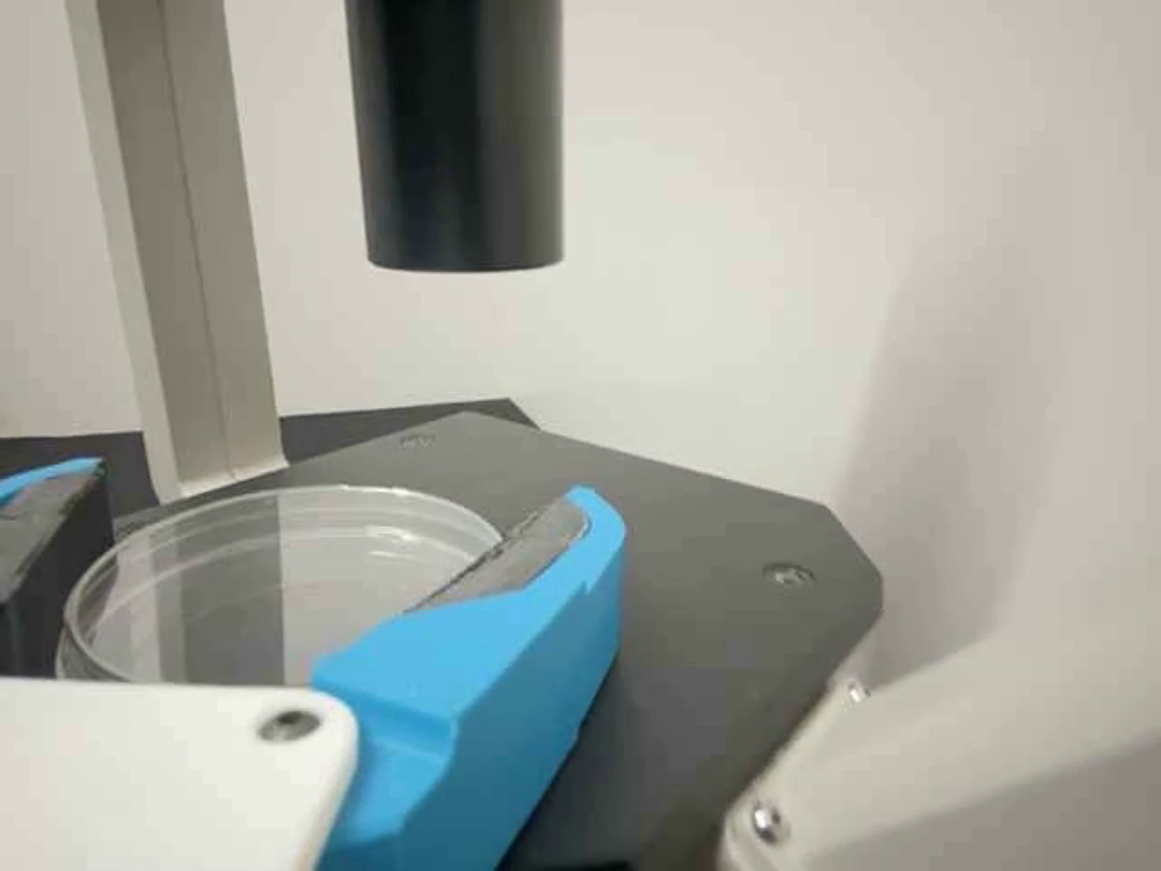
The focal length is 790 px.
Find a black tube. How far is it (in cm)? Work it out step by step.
Pixel: (454, 77)
Opposite edges: (358, 135), (559, 135)
Apparent span = 559 − 358 = 201 px
True span ≈ 4.4 cm
Depth = focal length × true span / apparent span = 790 × 4.4 / 201 = 17.3 cm
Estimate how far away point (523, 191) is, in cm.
17.2
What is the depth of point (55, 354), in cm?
93.2
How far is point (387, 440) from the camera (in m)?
0.305
